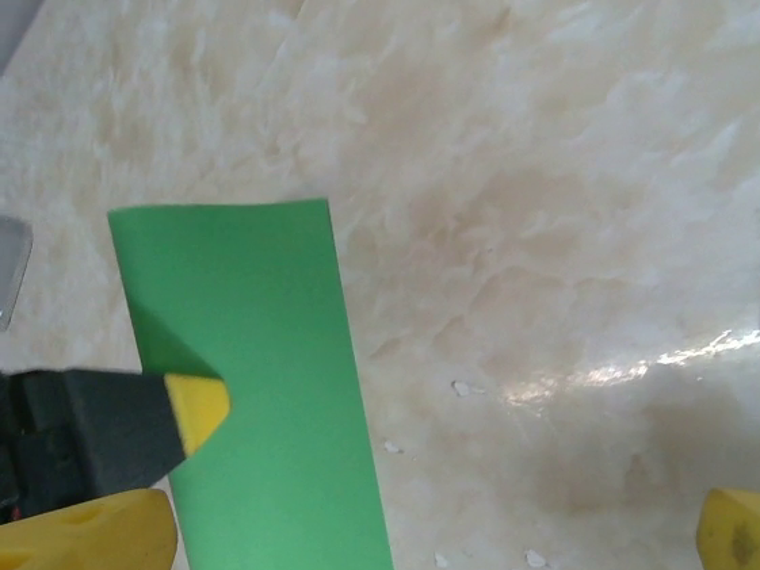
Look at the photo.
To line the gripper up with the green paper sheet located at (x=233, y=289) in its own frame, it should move 0.096 metres left and 0.028 metres down.
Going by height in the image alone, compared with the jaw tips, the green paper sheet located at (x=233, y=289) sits higher.
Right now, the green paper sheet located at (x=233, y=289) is 0.195 metres from the gripper tips.
